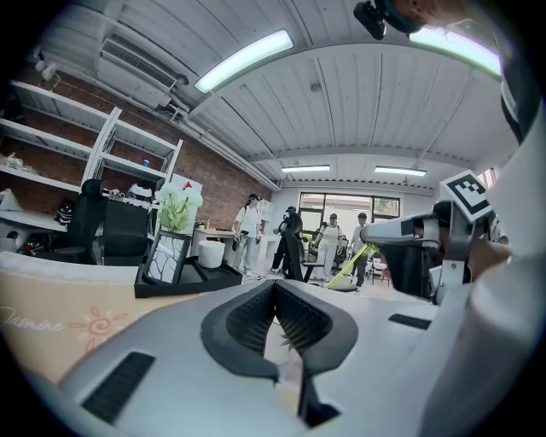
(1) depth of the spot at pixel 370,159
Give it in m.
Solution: 2.366 m
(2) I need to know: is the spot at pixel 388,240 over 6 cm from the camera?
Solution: yes
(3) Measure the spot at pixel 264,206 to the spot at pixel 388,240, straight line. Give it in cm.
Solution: 406.6 cm
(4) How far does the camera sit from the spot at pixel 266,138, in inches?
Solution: 99.1 in
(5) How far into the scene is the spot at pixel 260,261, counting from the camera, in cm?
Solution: 338.5 cm
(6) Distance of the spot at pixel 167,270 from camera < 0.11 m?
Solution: no
